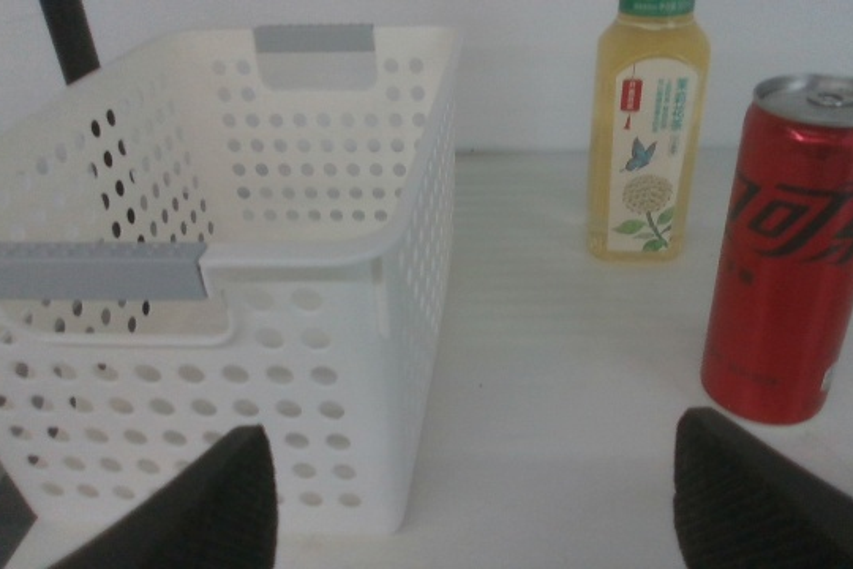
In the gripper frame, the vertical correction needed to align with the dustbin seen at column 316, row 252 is 0.011 metres up.
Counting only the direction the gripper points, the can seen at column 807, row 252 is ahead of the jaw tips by 0.164 metres.
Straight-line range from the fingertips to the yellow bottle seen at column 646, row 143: 0.333 metres.
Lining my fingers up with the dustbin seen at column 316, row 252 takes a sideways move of 0.042 metres left.
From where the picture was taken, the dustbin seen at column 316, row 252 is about 0.193 metres away.
